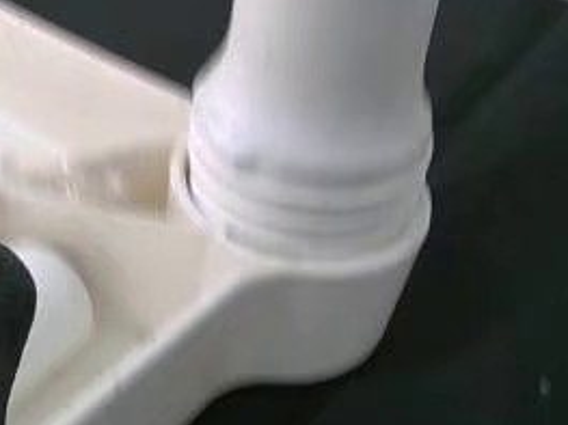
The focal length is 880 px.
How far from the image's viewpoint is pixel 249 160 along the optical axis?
0.561 ft

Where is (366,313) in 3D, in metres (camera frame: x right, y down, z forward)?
(0.018, 0.022, 0.196)

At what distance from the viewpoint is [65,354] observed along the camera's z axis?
192 mm

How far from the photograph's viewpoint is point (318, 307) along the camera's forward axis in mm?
188

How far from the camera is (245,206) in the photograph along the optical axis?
17.6 centimetres

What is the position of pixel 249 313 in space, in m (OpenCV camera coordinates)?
(-0.007, 0.021, 0.185)

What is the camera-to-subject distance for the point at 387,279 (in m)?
0.191

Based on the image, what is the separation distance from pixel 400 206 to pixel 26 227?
0.276ft

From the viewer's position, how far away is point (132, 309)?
7.85 inches

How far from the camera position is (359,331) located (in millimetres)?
199

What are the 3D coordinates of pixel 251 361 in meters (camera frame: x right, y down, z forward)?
(-0.007, 0.033, 0.198)

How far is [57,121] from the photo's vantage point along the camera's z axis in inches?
9.69

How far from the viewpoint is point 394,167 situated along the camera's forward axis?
0.177 metres
